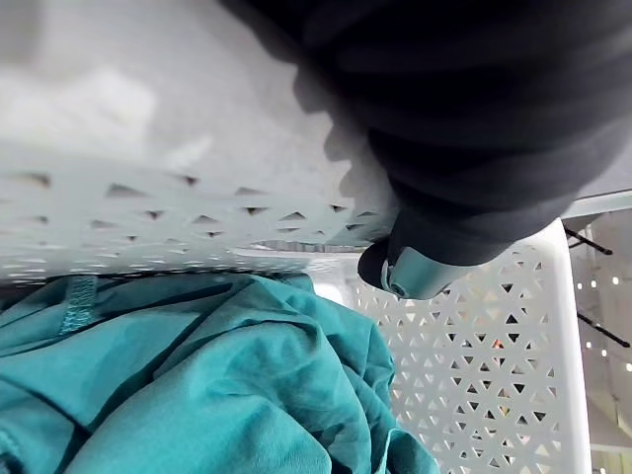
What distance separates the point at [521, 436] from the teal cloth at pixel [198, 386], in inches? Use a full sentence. In the real scene, the point at [521, 436] and the teal cloth at pixel [198, 386] are separated by 6.9 inches, point to point.
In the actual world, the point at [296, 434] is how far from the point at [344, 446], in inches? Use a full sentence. The Euclidean distance from the point at [296, 434] to the point at [344, 446] measures 1.3 inches.
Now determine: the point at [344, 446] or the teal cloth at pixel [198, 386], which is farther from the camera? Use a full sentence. Of the point at [344, 446] and the teal cloth at pixel [198, 386], the one sitting further away is the point at [344, 446].
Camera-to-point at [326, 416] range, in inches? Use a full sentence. The camera sees the point at [326, 416] at a depth of 5.3 inches.
